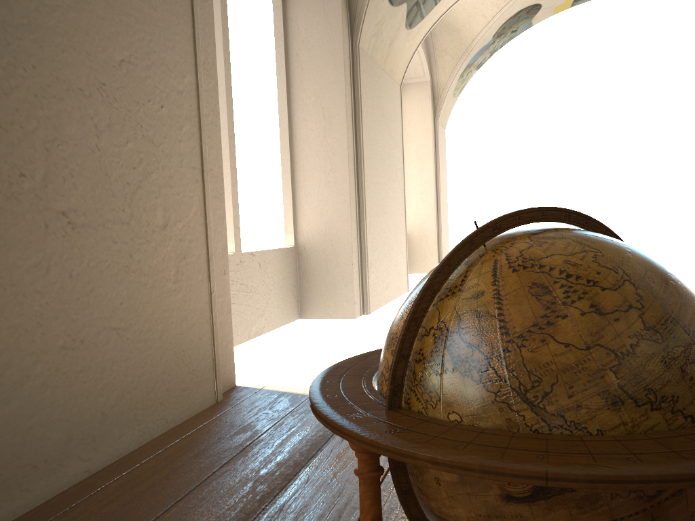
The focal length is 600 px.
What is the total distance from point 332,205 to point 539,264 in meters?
7.85

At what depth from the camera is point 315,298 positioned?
934 centimetres

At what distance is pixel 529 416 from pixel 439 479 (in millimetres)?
276

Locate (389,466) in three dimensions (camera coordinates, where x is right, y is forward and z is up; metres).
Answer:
(0.10, 1.41, -0.45)

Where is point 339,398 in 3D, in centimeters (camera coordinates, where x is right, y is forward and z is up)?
(-2, 151, -32)

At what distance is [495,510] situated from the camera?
1.28 m

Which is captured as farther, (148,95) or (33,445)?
(148,95)

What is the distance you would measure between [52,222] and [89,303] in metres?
0.55

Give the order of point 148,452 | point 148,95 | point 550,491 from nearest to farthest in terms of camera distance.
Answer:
point 550,491
point 148,452
point 148,95

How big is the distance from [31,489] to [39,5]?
8.55 feet

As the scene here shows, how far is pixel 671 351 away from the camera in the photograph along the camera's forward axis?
48.8 inches

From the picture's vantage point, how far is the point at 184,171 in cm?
462

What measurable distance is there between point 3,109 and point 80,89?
0.60 metres

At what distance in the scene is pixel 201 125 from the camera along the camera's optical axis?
4.85 m

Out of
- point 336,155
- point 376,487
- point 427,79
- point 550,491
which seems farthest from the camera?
point 427,79

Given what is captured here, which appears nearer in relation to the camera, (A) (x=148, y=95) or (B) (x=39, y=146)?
(B) (x=39, y=146)

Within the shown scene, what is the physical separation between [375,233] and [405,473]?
8715mm

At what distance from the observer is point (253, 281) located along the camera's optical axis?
792 cm

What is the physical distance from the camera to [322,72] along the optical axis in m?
8.99

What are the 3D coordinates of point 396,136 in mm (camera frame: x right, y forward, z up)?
(961, 11749, 2667)

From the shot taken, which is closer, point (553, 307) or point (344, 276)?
point (553, 307)

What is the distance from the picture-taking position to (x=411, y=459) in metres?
1.16

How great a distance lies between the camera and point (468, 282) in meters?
1.42
